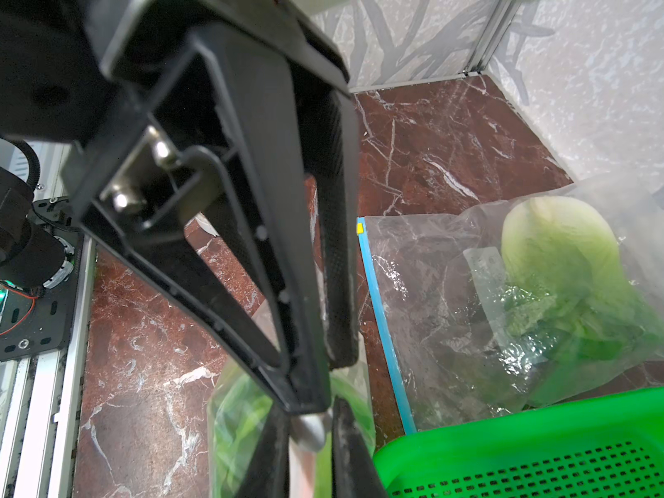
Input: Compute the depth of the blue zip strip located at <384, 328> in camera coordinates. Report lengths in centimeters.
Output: 33.8
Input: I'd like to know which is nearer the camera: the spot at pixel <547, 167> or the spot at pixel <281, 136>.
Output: spot at pixel <281, 136>
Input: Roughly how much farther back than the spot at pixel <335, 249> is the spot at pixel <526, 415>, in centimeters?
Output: 13.1
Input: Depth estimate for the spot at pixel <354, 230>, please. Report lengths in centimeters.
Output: 8.9
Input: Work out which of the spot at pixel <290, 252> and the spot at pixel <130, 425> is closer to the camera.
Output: spot at pixel <290, 252>
